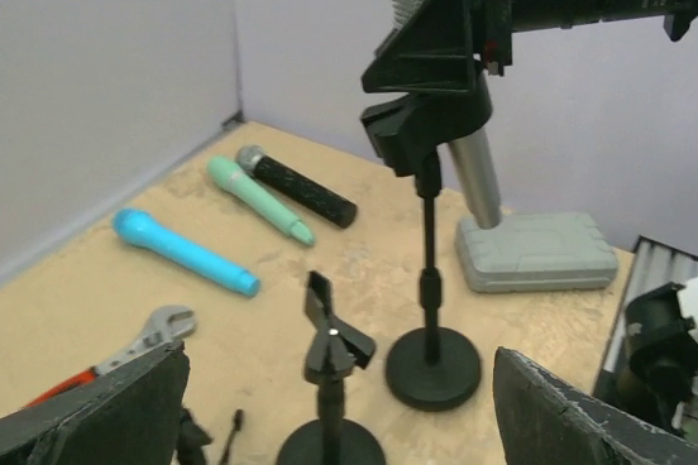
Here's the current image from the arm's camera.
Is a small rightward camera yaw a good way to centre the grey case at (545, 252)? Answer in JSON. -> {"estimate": "yes"}
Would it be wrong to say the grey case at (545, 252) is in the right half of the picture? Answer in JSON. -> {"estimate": "no"}
